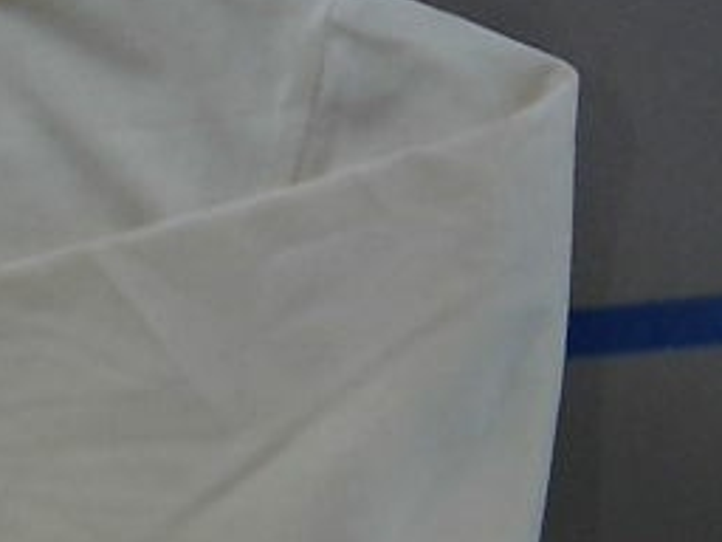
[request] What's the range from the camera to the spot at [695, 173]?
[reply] approximately 26.5 cm
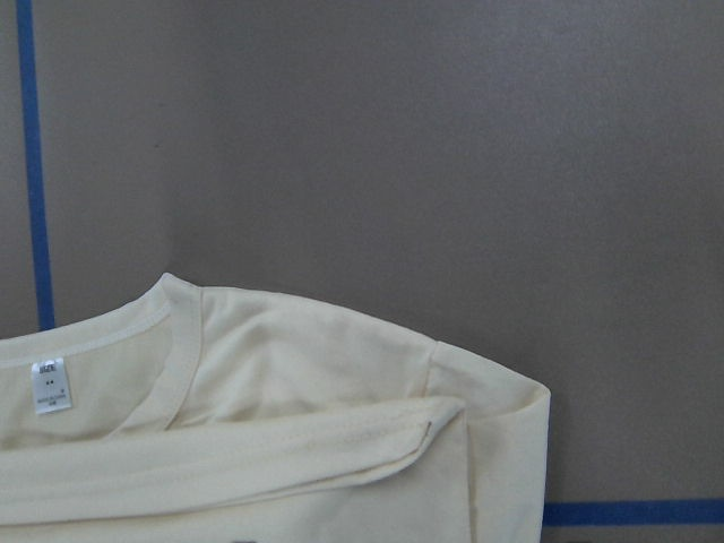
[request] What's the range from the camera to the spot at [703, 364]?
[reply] approximately 20.8 cm
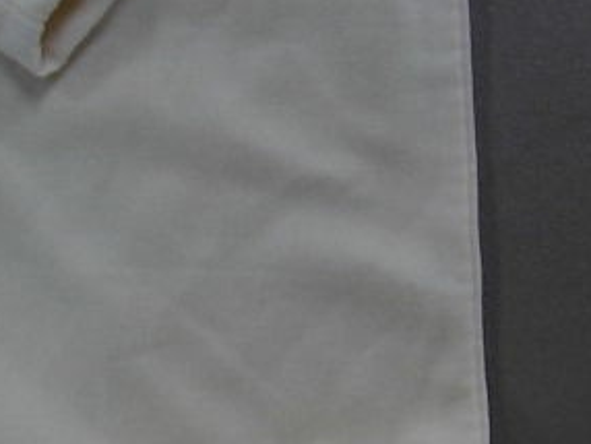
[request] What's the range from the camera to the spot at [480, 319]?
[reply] approximately 19.6 cm
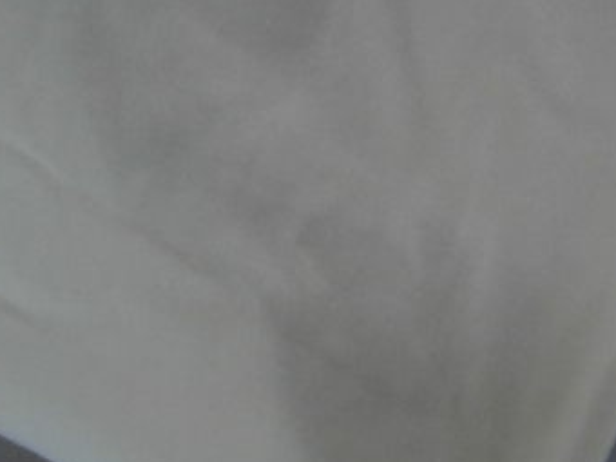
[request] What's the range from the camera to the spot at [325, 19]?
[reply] approximately 17.8 cm
